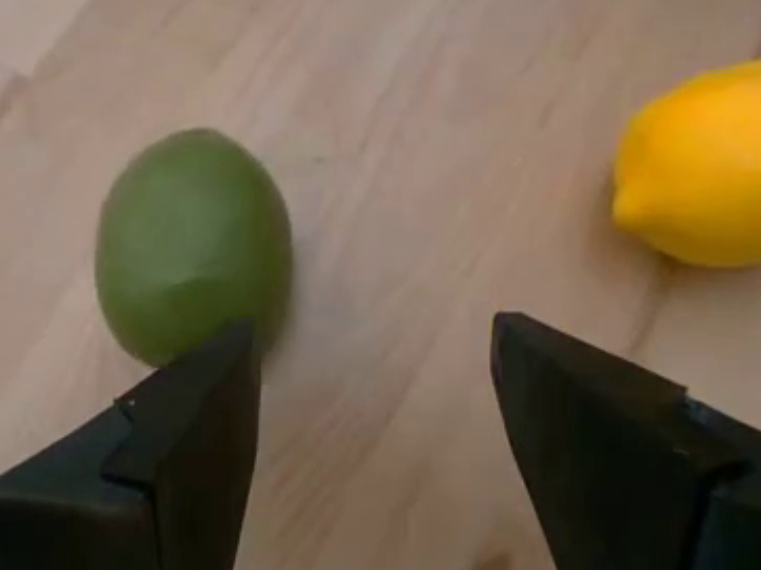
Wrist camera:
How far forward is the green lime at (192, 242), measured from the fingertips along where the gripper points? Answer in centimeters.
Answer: approximately 4.4 centimeters
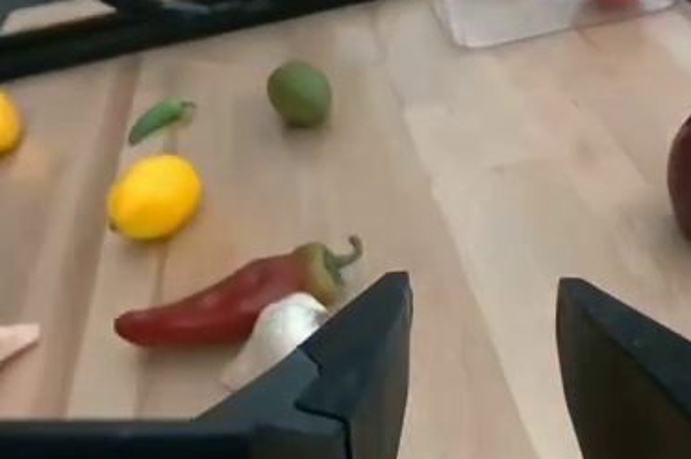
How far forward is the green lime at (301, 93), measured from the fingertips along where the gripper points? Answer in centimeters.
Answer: approximately 37.7 centimeters
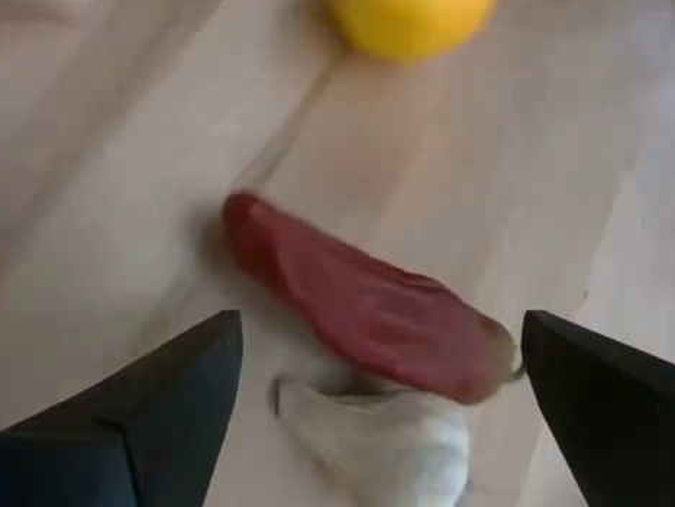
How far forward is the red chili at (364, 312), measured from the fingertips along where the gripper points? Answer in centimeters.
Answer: approximately 3.4 centimeters
